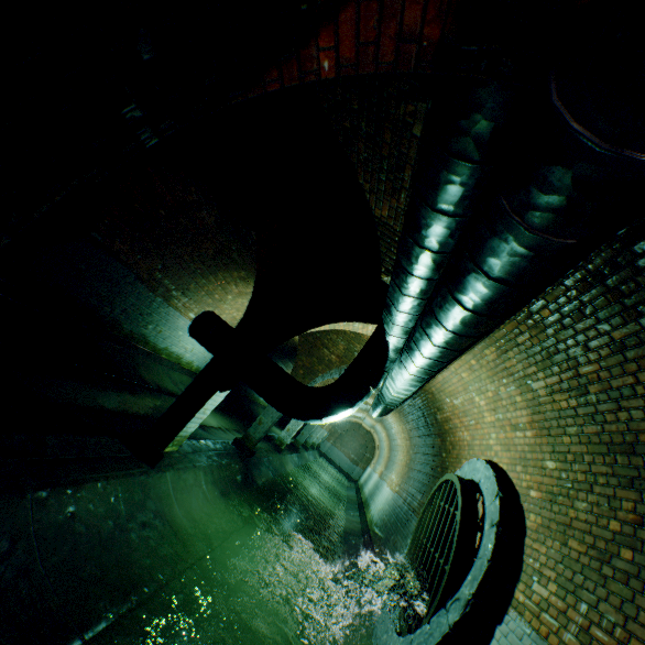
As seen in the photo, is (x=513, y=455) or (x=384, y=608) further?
(x=384, y=608)

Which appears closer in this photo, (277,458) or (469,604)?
(469,604)

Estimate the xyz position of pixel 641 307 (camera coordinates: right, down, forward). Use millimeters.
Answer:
(2364, -107, 2558)

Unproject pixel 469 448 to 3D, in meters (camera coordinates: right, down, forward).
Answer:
(2.95, 2.54, 6.93)

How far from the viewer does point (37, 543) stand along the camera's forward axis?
3.01 m

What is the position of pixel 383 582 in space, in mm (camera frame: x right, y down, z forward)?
(1388, 5928, 7821)

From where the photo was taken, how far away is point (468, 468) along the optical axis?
630cm

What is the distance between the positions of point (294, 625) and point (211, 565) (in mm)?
1602

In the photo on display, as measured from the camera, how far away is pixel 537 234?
1.65 m

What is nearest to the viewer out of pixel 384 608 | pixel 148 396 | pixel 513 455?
pixel 513 455

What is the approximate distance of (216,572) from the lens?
16.4ft

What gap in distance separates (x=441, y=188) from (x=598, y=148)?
1.20 metres

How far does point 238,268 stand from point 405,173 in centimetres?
862

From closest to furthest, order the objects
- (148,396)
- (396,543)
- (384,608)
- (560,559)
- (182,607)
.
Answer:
(560,559) → (182,607) → (384,608) → (396,543) → (148,396)

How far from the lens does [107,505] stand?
157 inches

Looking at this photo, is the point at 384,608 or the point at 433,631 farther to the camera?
the point at 384,608

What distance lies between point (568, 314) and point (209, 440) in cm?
807

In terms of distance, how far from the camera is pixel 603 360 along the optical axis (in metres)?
3.08

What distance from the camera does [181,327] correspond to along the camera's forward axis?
1272cm

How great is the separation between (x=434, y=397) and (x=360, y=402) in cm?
334

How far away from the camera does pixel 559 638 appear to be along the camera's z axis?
2936 mm

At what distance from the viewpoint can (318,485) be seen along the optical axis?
18243mm

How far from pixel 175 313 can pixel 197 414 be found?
7237mm
